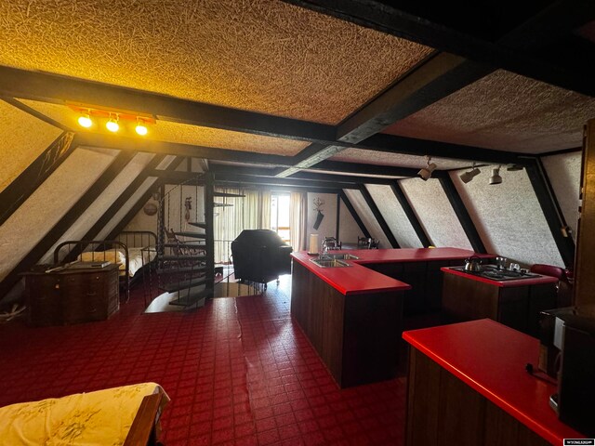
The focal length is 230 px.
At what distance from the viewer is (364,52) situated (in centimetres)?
102

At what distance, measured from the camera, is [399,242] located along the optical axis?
20.8 ft

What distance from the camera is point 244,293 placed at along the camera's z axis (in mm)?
4309

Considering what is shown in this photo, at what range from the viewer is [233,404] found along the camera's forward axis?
1793 mm

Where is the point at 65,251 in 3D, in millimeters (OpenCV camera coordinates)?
(-3700, 452, 3691)

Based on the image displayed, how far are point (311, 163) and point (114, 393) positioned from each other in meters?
2.63

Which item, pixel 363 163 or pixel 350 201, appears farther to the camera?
pixel 350 201

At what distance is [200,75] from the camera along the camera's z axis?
1240 millimetres

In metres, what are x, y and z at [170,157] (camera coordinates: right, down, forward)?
(-2.63, -1.36, 4.80)

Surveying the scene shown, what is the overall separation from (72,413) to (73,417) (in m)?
0.03

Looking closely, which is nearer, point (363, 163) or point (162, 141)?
point (162, 141)

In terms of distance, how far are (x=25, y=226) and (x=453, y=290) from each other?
5.07 m

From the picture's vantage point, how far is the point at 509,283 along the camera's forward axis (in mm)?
2488

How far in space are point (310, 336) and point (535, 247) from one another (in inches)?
139

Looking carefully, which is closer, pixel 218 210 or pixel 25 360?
pixel 25 360

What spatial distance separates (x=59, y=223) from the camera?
296 centimetres

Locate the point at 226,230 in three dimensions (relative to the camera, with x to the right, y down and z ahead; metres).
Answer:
(-2.07, 0.23, 6.73)

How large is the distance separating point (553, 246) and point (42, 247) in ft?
22.1

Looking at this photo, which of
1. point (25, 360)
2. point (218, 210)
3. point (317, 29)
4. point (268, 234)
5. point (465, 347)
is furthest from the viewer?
point (218, 210)

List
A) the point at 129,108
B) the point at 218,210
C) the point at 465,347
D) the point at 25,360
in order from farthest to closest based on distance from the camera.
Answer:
1. the point at 218,210
2. the point at 25,360
3. the point at 129,108
4. the point at 465,347

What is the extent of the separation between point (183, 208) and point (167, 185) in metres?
0.66

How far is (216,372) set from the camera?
2146 millimetres

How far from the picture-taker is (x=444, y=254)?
3.89 m
